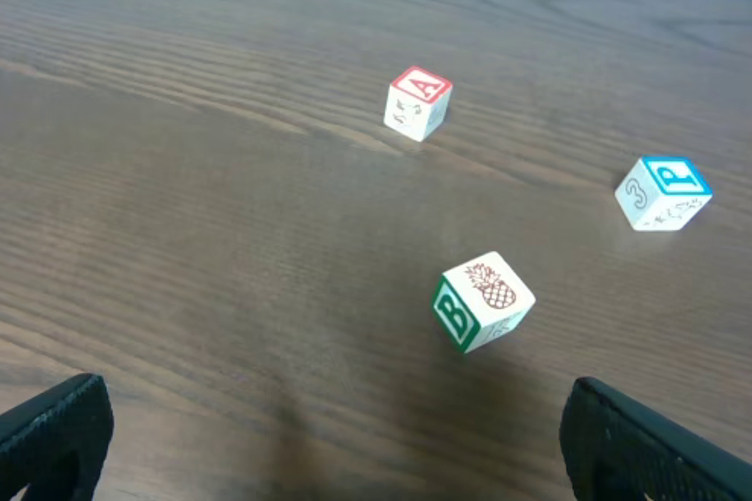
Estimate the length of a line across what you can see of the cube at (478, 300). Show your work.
Physical size ≈ 4.1 cm
Endpoints: (440, 320), (520, 280)
Apparent size = √((520 − 440)² + (320 − 280)²) = 89 px
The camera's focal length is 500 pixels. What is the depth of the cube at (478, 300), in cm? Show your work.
Depth = focal length × physical size ÷ apparent size = 500 × 4.1 ÷ 89 = 23.0 cm
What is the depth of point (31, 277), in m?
0.238
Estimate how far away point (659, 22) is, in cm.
44.2
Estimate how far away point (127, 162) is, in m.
0.290
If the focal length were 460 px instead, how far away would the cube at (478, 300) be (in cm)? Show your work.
Depth = focal length × physical size ÷ apparent size = 460 × 4.1 ÷ 89 = 21.2 cm
